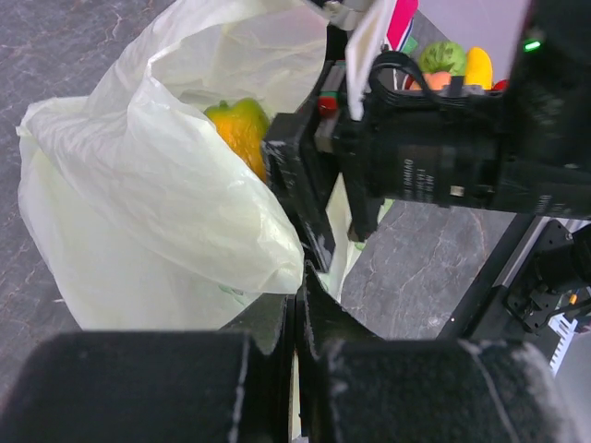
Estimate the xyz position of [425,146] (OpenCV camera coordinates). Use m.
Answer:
(0.055, -0.034, 0.158)

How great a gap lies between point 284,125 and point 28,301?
34.2 centimetres

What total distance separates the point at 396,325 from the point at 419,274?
0.079 meters

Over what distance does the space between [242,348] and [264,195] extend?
8.4 cm

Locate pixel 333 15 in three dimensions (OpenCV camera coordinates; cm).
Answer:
(1.2, -7.5, 12.9)

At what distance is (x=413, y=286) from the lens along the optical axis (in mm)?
475

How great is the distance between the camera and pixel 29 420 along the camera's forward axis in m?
0.029

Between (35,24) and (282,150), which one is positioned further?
(35,24)

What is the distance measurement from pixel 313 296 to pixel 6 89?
48.0cm

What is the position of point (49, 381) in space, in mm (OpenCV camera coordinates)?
(-22, 14, 31)

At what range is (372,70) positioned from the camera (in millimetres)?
162

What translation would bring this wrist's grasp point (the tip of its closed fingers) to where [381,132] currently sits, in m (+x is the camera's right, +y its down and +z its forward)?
(0.039, -0.060, 0.015)

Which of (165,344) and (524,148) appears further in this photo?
(524,148)

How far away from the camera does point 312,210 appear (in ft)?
0.533

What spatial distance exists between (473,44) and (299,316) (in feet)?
2.571

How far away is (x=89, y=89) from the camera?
432mm

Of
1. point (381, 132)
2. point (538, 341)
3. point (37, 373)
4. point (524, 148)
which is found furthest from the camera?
point (538, 341)

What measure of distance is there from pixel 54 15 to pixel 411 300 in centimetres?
58.2

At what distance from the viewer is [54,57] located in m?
0.434

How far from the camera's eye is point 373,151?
0.549 ft

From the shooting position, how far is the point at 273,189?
0.528 ft

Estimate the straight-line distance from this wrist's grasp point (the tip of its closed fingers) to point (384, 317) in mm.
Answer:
331

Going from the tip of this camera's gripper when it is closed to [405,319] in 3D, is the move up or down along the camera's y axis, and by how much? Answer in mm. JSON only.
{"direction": "down", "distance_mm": 104}

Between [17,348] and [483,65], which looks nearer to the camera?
[17,348]

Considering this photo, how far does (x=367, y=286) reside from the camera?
0.455 metres

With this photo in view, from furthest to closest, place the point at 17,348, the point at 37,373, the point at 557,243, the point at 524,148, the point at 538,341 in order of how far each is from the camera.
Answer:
the point at 557,243
the point at 538,341
the point at 17,348
the point at 524,148
the point at 37,373

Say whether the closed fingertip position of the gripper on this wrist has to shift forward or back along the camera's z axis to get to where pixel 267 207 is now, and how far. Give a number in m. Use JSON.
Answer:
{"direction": "back", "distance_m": 0.034}
